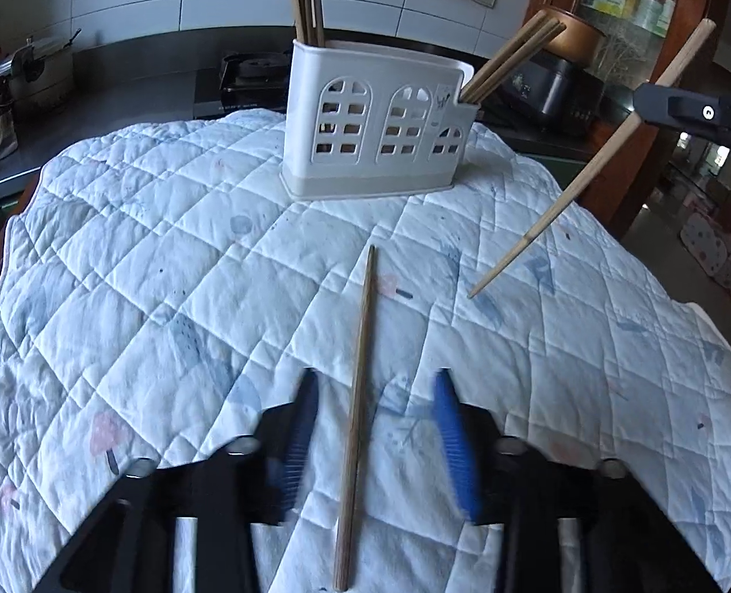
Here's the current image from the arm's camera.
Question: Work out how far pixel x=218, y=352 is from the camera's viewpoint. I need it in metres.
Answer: About 0.198 metres.

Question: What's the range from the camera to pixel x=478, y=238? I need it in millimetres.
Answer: About 331 millimetres.

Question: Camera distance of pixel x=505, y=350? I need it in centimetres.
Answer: About 23.8 centimetres.

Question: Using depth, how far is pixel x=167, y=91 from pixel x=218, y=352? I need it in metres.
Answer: About 0.704 metres.

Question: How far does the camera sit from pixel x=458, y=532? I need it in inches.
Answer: About 5.8 inches.

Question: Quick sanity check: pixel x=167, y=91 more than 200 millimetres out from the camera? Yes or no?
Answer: Yes.

